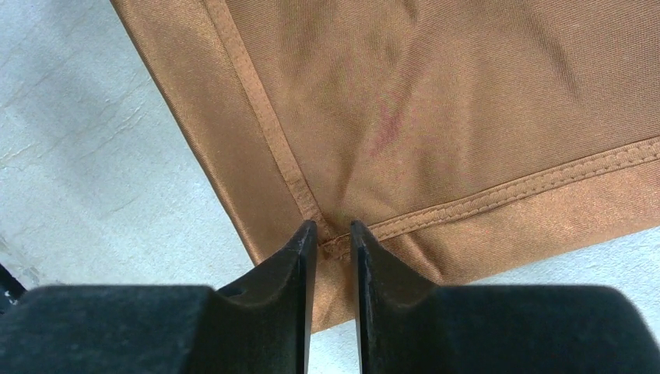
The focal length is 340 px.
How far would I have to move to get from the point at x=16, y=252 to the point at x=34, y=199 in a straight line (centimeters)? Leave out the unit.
4.1

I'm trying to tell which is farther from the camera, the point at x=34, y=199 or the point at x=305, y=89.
point at x=34, y=199

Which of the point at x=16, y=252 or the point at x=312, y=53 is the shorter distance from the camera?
point at x=312, y=53

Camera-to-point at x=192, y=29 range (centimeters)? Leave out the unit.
13.7

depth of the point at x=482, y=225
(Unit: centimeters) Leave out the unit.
14.3

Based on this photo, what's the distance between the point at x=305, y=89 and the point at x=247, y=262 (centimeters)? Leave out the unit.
9.1

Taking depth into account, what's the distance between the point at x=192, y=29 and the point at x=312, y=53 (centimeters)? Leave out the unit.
5.0

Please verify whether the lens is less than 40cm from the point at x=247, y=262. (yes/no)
Yes

